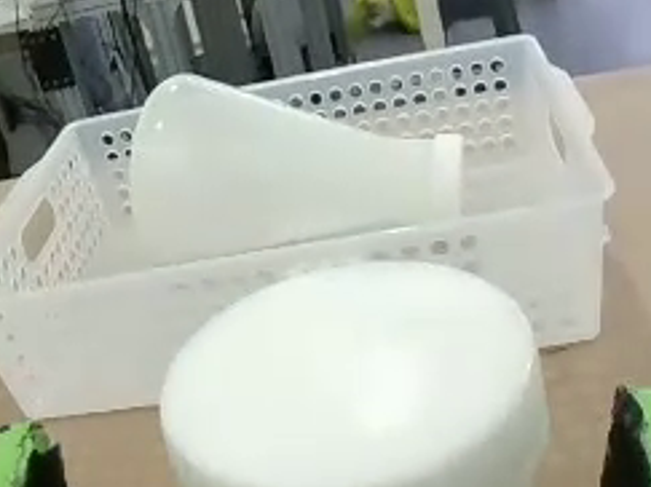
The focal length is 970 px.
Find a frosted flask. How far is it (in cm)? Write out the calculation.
Location: (237, 169)
Opposite edges: (132, 168), (462, 168)
Size in the image = 462 - 132 = 330 px
Actual size ≈ 16.7 cm
Depth = focal length * actual size / size in the image = 970 * 16.7 / 330 = 49.1 cm
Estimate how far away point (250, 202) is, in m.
0.49
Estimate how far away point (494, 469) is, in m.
0.11
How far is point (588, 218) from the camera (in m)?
0.37
